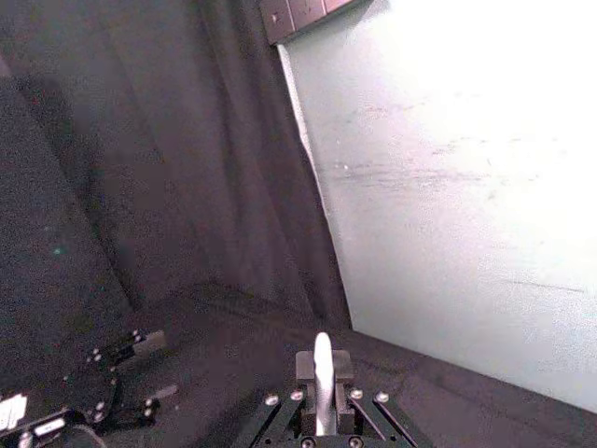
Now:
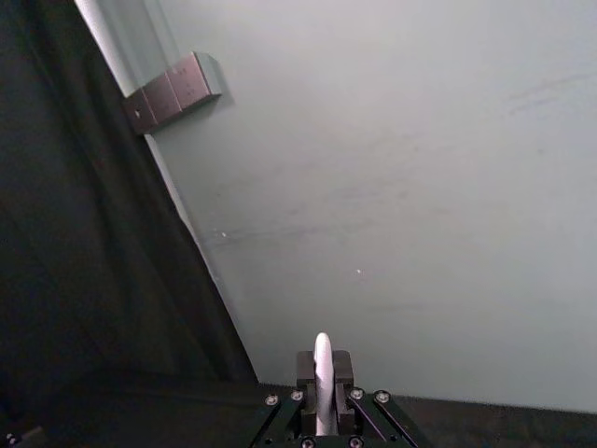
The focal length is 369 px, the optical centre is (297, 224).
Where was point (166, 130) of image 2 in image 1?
[303, 38]
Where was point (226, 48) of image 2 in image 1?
out of view
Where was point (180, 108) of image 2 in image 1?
[324, 12]
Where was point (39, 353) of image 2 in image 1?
[157, 254]
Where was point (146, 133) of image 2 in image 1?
[280, 43]
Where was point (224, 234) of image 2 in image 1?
[346, 167]
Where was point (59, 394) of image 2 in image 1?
[170, 295]
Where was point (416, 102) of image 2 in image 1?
out of view
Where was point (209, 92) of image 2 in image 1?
out of view
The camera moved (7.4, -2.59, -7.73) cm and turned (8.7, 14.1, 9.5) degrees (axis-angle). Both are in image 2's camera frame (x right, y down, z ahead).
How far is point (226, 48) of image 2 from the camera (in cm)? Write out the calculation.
In image 1: out of view, so can't triangulate
Estimated depth ~ 72.5 cm
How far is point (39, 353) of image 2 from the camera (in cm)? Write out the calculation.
In image 1: (157, 254)
Lens distortion: small
With the camera's turn undone = (157, 254) rotated by (-8.7, -14.1, -9.5) degrees = (47, 355)
Parallax in x = 47 - 39 = 8 px, too small to triangulate
Estimated depth ~ 77.3 cm
